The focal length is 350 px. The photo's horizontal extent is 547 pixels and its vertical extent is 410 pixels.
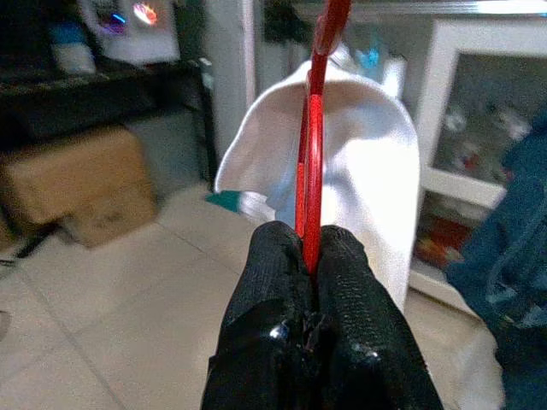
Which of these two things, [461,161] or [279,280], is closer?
[279,280]

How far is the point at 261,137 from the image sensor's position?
0.147 meters

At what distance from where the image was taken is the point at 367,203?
13.9cm

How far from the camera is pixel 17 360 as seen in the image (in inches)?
36.91

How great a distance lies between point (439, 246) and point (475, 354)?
12.44 inches

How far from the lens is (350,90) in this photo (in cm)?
12.6

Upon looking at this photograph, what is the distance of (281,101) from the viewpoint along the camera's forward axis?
14.0cm

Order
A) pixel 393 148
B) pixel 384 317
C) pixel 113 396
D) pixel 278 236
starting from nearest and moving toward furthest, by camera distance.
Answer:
pixel 384 317
pixel 278 236
pixel 393 148
pixel 113 396

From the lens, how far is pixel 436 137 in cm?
90.2

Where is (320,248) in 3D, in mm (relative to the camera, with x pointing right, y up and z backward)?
(11, -12, -85)

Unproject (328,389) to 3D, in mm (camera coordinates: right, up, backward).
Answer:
(10, -33, -60)

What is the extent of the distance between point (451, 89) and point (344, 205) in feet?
2.877

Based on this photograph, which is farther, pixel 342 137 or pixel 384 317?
pixel 342 137

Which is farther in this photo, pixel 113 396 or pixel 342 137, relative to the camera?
pixel 113 396

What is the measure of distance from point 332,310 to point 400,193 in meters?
0.080

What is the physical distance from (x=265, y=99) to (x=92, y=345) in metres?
1.068

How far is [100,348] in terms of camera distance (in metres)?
0.956

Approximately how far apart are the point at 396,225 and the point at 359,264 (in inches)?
2.67

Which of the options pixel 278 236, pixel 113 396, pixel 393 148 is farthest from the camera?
pixel 113 396

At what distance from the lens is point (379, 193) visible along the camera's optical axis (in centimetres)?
13.5

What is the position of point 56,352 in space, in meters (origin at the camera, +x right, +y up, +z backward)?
(-0.608, -0.419, -0.951)

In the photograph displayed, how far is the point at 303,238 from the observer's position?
0.086 metres
